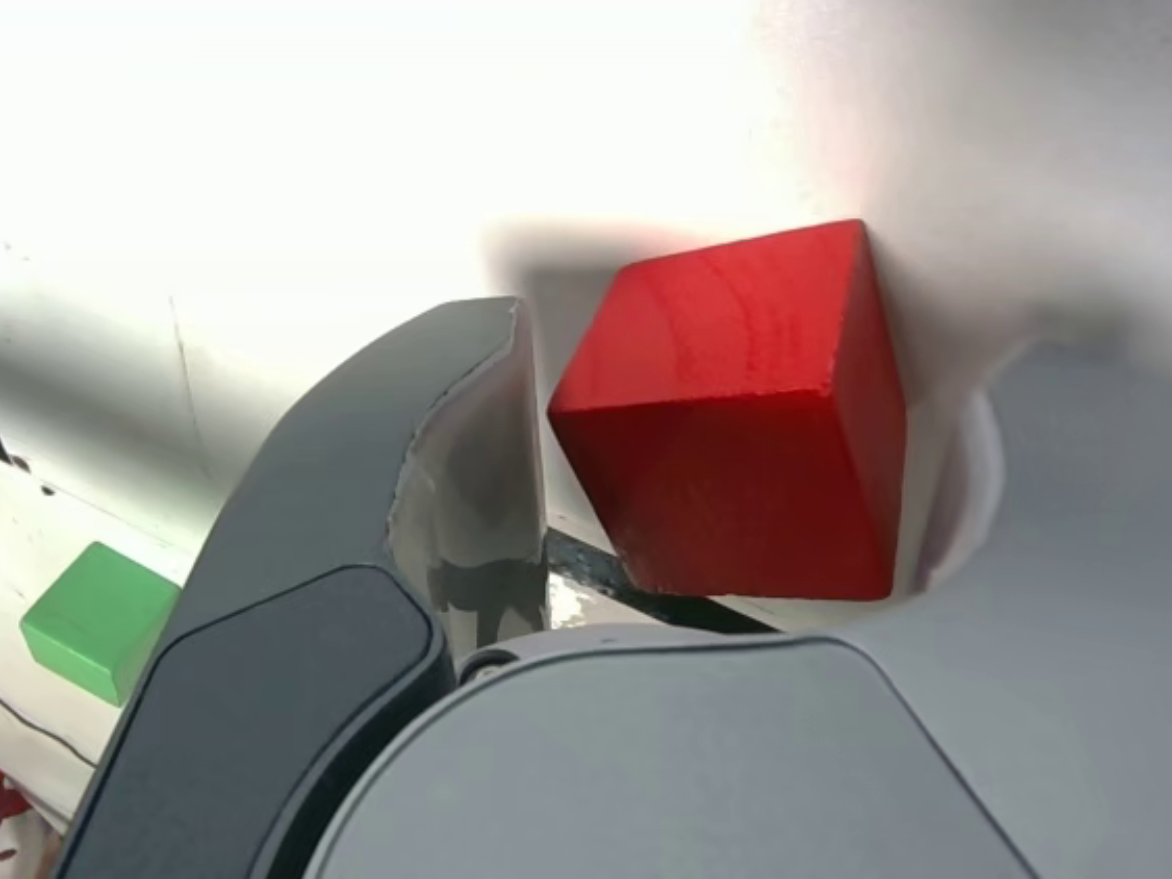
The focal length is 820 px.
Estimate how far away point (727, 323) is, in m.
0.11
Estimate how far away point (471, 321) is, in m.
0.11
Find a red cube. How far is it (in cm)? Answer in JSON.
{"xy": [746, 411], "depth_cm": 9.9}
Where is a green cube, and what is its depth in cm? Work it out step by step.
Position in the image: (100, 617)
Edge pixels: (63, 678), (130, 558)
Apparent span = √((130 - 63)² + (678 - 558)²) = 137 px
True span ≈ 5.0 cm
Depth = focal length · true span / apparent span = 820 · 5.0 / 137 = 29.9 cm
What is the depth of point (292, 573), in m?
0.07
